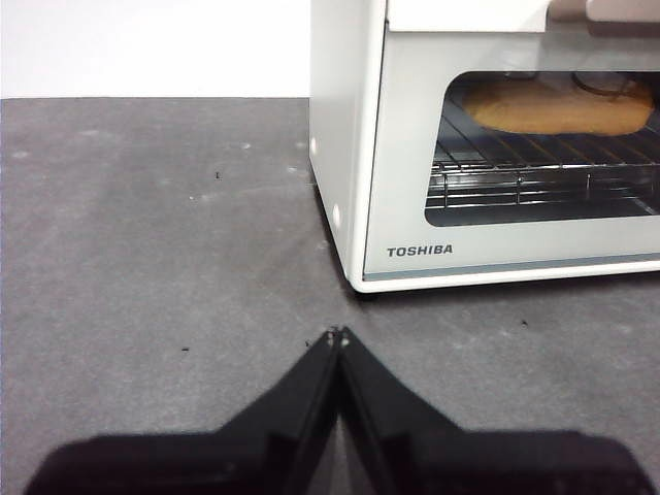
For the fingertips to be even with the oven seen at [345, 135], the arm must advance 17.0 centimeters.
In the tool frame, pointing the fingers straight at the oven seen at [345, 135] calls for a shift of 0.4 centimeters to the right and 3.7 centimeters up.
